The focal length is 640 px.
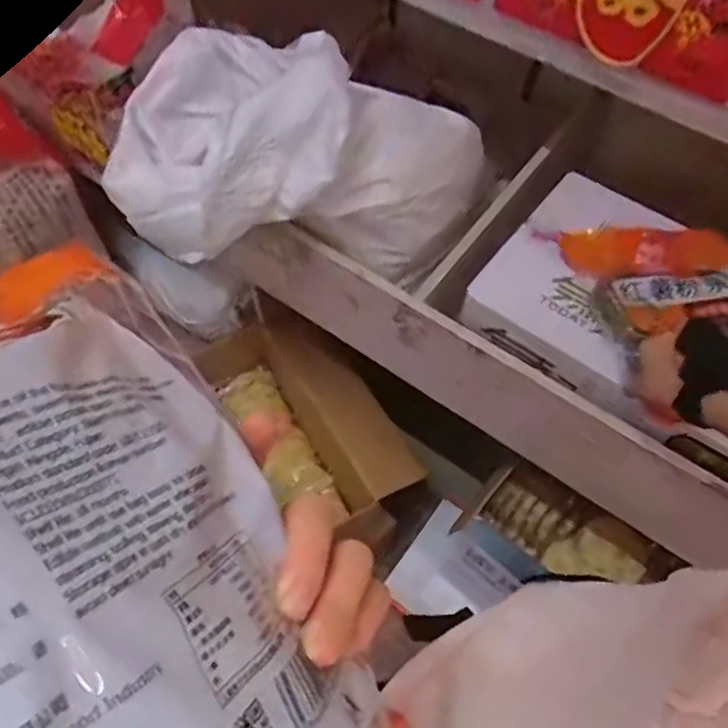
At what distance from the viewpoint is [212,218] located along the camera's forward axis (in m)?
0.733

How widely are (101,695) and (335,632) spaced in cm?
8.5

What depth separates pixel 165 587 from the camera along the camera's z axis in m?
0.167

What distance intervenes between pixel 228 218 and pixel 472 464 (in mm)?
852

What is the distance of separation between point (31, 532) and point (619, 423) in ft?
2.277

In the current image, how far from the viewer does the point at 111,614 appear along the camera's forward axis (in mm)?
152

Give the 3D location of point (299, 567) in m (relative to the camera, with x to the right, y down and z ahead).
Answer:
(-0.022, 0.068, 0.214)

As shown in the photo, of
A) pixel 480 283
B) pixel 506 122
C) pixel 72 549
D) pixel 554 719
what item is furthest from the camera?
pixel 506 122

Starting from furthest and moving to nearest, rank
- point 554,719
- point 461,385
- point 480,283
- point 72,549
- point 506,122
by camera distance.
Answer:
point 506,122 > point 461,385 > point 480,283 > point 554,719 > point 72,549

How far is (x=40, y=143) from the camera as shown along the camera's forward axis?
3.494 ft

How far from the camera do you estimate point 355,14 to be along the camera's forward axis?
1119 millimetres

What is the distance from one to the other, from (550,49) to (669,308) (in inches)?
13.06

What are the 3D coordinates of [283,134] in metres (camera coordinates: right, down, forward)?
(-0.085, -0.244, 0.683)

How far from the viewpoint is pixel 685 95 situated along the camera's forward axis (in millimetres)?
755

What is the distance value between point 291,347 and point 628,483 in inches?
24.32

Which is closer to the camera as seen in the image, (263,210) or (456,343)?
(263,210)

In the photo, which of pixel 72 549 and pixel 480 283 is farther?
pixel 480 283

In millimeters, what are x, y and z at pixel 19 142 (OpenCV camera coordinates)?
(-556, -358, 1036)

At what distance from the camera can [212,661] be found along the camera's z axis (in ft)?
0.552

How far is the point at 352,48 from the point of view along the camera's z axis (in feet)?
3.865

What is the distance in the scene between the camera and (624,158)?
0.884 meters

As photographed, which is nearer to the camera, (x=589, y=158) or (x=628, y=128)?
(x=628, y=128)

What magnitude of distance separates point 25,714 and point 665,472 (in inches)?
28.76
